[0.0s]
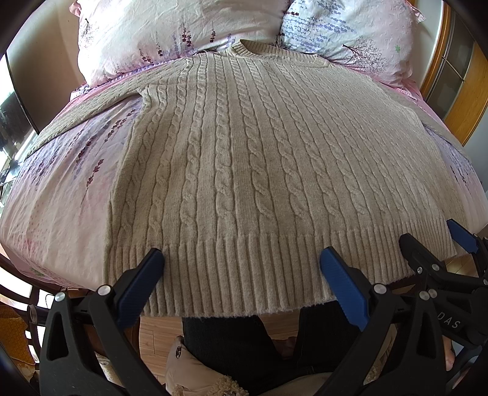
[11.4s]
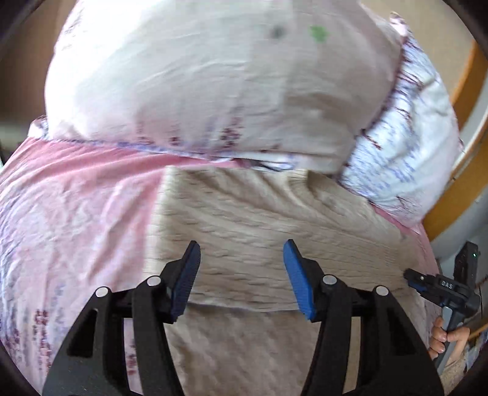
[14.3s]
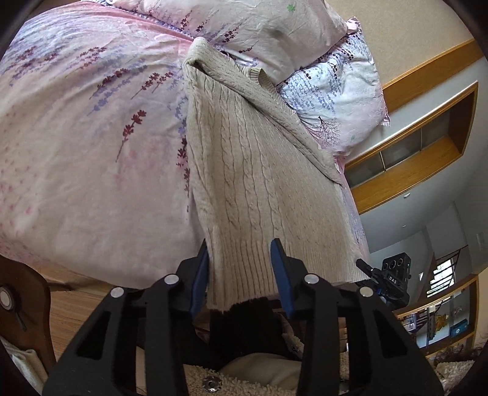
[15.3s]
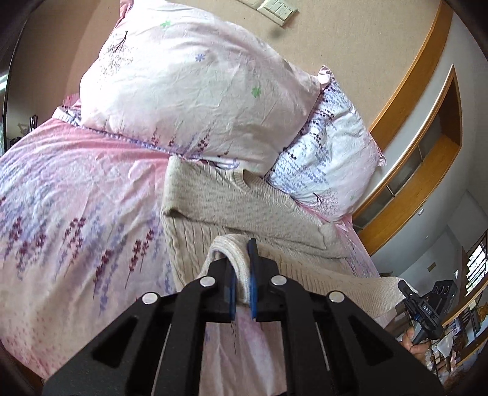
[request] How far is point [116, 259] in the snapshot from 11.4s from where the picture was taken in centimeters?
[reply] ~13.1 centimeters
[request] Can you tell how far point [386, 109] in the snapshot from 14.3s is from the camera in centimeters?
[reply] ~56.4 centimeters
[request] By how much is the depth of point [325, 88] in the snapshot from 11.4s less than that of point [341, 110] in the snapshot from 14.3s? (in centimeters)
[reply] 31.9 centimeters
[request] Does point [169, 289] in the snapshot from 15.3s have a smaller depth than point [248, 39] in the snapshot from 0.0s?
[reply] Yes
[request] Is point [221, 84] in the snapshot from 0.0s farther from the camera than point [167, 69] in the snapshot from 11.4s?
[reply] Yes
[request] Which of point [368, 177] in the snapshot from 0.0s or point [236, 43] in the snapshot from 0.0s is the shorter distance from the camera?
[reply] Point [368, 177] in the snapshot from 0.0s
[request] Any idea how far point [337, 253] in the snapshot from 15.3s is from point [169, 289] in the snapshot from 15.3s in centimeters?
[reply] ~44.1 centimeters
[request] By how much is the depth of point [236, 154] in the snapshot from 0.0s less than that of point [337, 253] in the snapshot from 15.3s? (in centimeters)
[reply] 31.2 centimeters
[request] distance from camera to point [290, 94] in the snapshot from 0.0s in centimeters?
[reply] ~21.3 centimeters
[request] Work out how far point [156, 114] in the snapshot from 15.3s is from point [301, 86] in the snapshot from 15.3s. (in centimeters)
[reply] ~33.3 centimeters
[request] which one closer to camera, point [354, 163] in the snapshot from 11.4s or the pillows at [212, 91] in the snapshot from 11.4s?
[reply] The pillows at [212, 91] in the snapshot from 11.4s
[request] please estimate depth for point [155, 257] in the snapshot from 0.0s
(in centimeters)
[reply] ~9.4 centimeters
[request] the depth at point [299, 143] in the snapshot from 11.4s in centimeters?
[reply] ~22.1 centimeters
